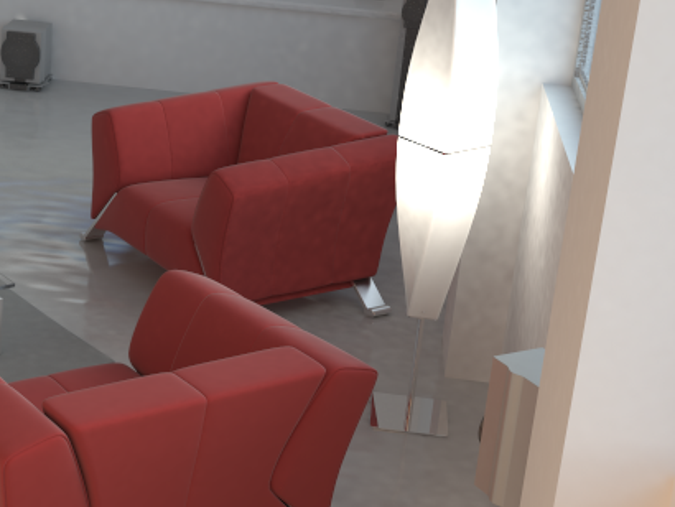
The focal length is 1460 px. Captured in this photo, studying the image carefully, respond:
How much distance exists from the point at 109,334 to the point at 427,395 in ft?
4.17

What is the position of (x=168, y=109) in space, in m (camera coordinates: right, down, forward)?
(-0.75, -0.64, 6.43)

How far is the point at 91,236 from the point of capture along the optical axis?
262 inches

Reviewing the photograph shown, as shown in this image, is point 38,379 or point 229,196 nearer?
point 38,379

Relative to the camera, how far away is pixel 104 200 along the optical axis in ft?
21.0

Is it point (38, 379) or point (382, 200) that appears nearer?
point (38, 379)

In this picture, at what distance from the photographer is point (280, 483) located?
4.14 m

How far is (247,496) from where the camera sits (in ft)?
13.4

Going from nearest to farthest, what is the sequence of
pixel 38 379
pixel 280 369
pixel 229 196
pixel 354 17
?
1. pixel 280 369
2. pixel 38 379
3. pixel 229 196
4. pixel 354 17

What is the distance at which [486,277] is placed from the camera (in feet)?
18.3

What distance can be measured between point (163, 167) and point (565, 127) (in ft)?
7.25

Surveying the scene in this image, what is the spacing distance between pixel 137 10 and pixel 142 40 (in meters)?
0.19

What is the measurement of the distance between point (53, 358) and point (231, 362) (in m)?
1.72

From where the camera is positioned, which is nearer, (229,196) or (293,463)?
(293,463)

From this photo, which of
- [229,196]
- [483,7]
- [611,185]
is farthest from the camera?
[229,196]

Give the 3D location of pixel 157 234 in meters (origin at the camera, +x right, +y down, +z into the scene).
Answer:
(-0.75, -0.08, 6.02)

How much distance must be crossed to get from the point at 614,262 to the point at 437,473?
8.49ft

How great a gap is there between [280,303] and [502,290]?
3.52 ft

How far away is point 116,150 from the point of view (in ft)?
20.6

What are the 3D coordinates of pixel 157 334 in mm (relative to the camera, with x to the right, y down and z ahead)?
(-569, 257, 4587)

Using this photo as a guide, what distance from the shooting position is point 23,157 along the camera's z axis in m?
7.70

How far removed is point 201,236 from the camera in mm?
5771

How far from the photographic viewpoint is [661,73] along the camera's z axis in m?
2.43
